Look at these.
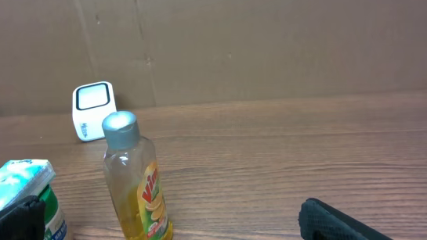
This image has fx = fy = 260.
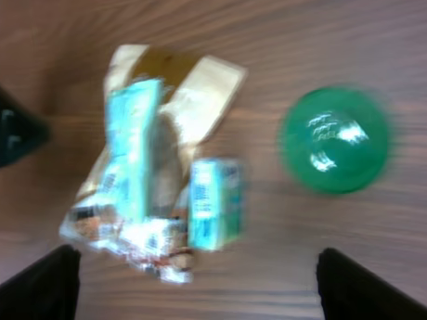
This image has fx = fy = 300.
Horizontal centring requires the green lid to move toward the left.
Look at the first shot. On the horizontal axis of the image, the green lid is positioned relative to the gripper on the left.
